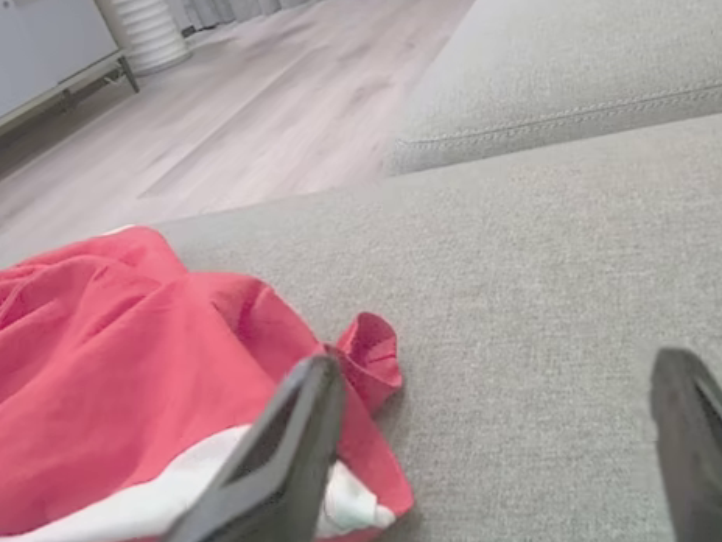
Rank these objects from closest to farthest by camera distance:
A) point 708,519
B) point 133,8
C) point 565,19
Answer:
point 708,519, point 565,19, point 133,8

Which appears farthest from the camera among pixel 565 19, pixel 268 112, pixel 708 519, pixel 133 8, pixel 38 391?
pixel 133 8

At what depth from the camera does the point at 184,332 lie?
0.795ft

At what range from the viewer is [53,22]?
284.4 cm

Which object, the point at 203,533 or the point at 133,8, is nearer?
the point at 203,533

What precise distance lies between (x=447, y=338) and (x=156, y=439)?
0.324 ft

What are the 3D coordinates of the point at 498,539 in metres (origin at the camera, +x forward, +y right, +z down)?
(0.187, 0.034, 0.068)

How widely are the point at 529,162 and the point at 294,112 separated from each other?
5.987 feet

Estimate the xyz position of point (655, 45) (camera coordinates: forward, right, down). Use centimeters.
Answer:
(57.5, 22.7, -17.5)

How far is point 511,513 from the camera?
0.629 feet

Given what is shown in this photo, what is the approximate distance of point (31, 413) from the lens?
25.5 cm

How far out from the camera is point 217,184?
6.030 feet

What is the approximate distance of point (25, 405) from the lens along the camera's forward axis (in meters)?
0.257

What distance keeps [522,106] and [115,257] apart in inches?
14.00

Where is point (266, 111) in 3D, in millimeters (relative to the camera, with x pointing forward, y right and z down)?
(2300, -261, -454)

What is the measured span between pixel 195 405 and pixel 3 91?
2674mm

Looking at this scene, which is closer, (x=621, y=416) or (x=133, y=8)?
(x=621, y=416)

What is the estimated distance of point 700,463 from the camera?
0.079 meters

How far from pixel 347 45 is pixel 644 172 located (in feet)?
8.300

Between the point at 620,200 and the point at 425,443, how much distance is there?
149 millimetres

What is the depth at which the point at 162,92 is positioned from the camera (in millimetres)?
3038

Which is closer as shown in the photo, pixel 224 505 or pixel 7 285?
pixel 224 505

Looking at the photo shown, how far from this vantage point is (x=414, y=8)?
296.1 cm
